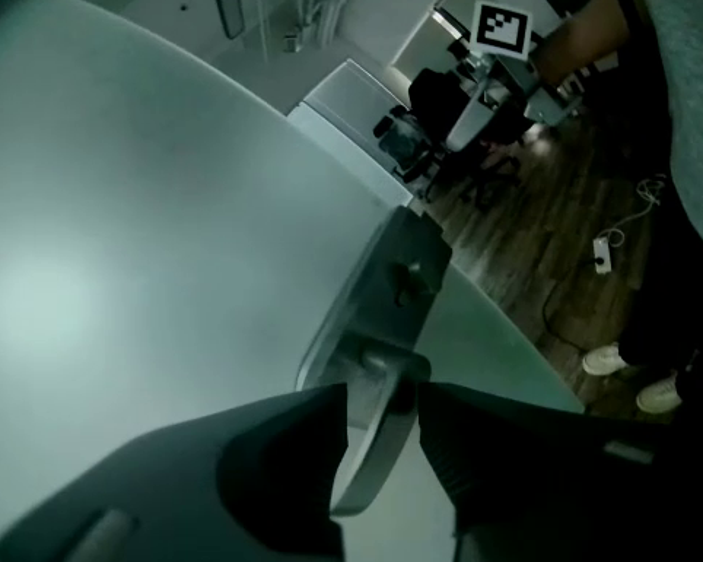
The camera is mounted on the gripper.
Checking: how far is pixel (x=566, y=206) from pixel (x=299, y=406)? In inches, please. 66.7 inches
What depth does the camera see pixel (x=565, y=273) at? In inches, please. 32.2 inches
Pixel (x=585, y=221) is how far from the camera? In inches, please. 31.4 inches
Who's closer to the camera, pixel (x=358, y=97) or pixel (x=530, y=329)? Pixel (x=530, y=329)
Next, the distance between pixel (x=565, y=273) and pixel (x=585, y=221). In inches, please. 14.5 inches
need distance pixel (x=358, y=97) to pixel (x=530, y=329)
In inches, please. 149.3 inches
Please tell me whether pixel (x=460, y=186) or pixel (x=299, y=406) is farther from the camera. Pixel (x=460, y=186)
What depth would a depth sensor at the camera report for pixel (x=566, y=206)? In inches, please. 37.3 inches
